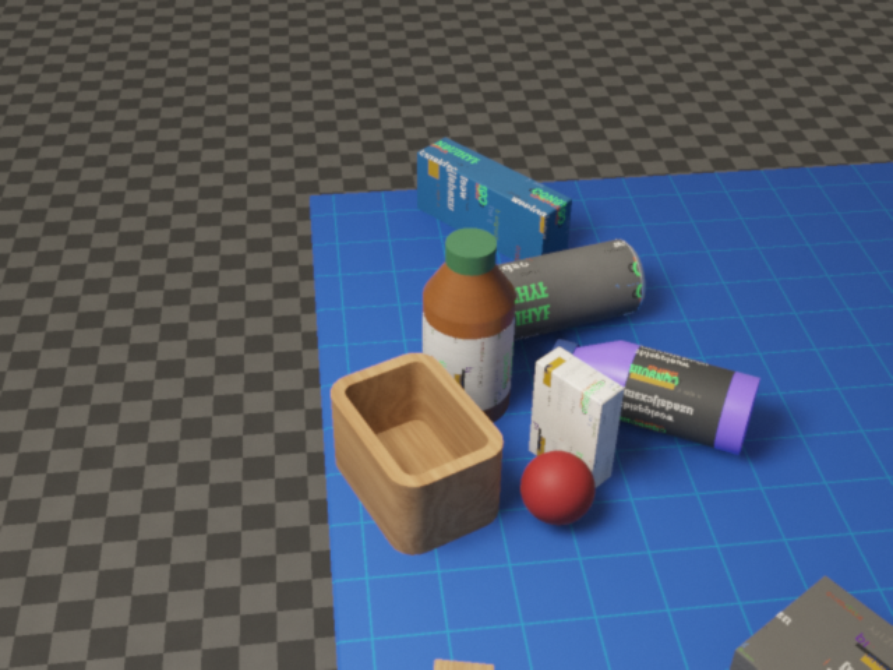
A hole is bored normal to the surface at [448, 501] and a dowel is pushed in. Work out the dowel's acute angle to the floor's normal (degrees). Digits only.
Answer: 90
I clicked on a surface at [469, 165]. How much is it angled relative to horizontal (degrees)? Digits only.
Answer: 0
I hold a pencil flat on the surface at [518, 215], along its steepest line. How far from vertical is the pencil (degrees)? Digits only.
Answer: 0
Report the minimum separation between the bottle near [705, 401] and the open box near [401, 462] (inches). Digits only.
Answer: 3
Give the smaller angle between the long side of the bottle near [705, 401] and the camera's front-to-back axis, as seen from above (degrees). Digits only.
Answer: 68
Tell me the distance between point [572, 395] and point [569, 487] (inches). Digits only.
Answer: 2
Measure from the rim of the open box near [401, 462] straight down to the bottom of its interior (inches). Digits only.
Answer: 2
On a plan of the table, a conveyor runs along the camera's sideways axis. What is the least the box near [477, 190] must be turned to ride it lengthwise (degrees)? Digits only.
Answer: 43
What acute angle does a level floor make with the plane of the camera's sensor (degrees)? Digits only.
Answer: 50
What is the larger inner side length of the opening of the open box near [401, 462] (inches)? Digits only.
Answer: 3
